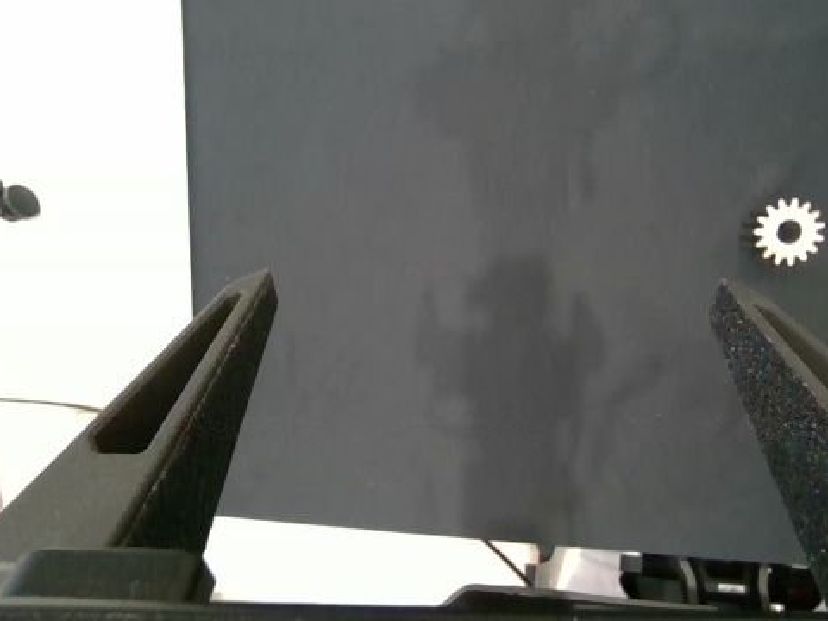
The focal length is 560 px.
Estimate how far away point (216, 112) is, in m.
0.42
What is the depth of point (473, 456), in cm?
42.4
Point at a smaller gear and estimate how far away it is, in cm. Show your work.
Pixel: (785, 235)
Edge pixels: (764, 257), (811, 209)
Span in pixels = sqrt((811 - 764)**2 + (257 - 209)**2) = 67 px
Real span ~ 4.1 cm
Distance = focal length * real span / span in pixels = 560 * 4.1 / 67 = 34.3 cm
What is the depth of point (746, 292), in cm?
11.8
